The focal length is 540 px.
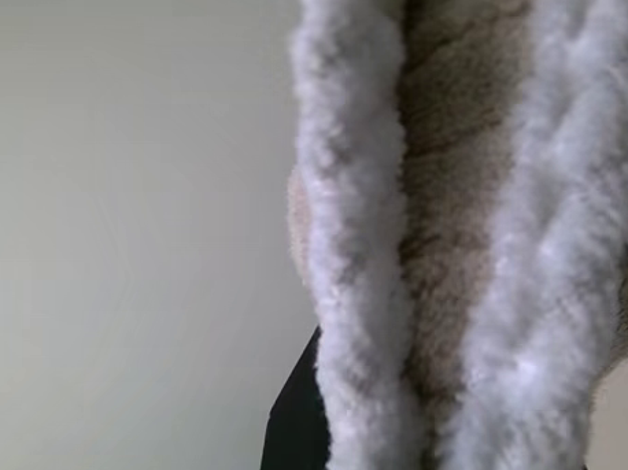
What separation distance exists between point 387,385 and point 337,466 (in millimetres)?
10

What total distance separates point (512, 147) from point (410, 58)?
0.016 meters

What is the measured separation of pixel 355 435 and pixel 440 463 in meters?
0.010

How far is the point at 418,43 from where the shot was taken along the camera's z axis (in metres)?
0.066

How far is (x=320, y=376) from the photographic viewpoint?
6.1cm

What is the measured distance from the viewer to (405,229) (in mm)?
64

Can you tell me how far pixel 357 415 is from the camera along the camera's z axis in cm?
5.9

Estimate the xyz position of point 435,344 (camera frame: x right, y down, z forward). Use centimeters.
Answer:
(1.4, 1.3, 6.2)

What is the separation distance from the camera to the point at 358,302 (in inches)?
2.36

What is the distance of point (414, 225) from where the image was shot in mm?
64

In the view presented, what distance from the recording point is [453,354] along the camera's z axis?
61 millimetres

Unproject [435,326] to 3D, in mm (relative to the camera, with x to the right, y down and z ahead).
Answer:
(14, 11, 62)

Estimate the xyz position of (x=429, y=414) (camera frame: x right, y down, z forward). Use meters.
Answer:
(0.013, 0.021, 0.061)

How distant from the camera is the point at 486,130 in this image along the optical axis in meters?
0.063

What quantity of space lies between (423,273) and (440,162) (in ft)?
0.044

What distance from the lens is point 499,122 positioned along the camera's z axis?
0.205 ft
